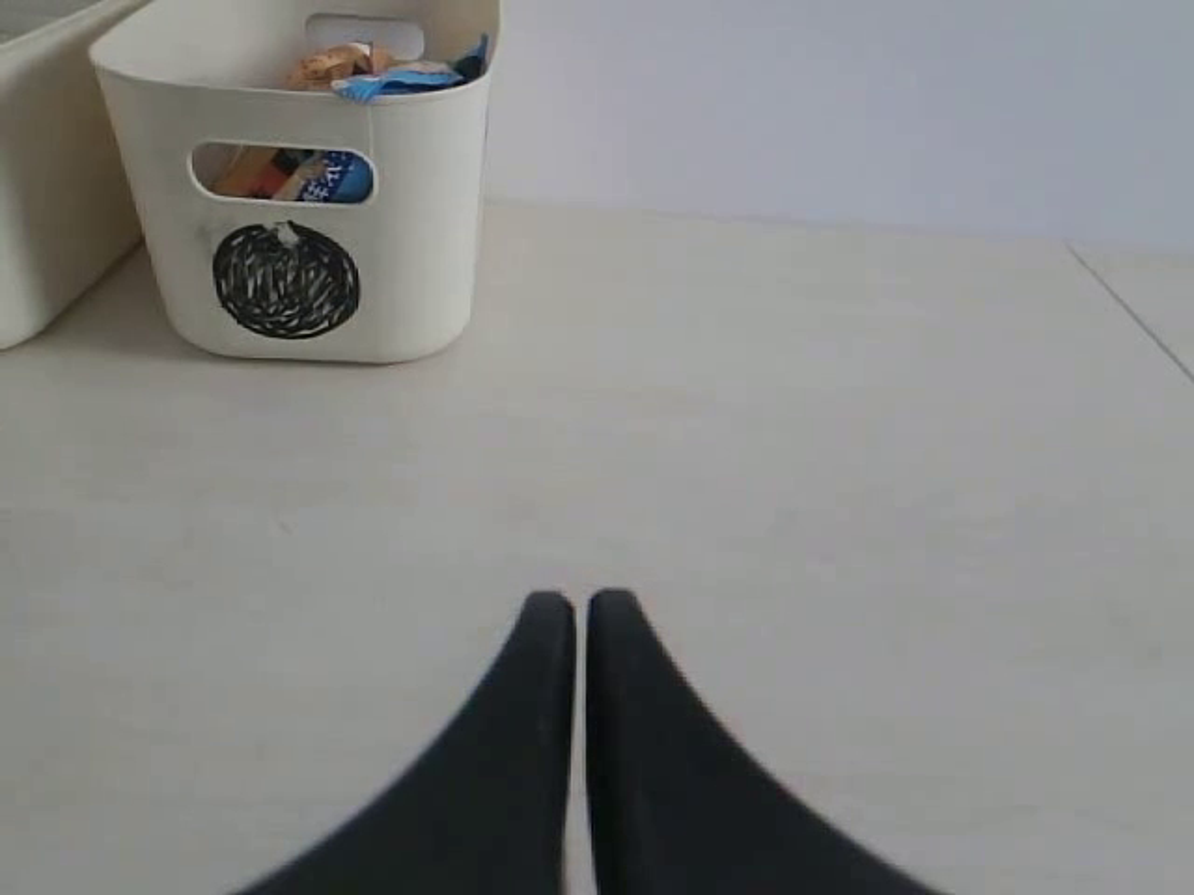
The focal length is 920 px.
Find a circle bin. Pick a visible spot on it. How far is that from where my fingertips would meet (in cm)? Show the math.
Where the fingertips would meet: pixel (590, 652), depth ≈ 12.0 cm
Circle bin: pixel (206, 64), depth ≈ 53.3 cm
Ahead = object depth − fingertip depth = 53.3 − 12.0 = 41.3 cm
Right of the fingertips ≈ -22.3 cm
Down from the fingertips ≈ -23.0 cm
Distance = √(ahead² + right² + down²) = √(41.3² + (-22.3)² + (-23.0)²) = 52.3 cm
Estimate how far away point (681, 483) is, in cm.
42.0
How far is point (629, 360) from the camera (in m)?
0.50
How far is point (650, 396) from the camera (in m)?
0.47
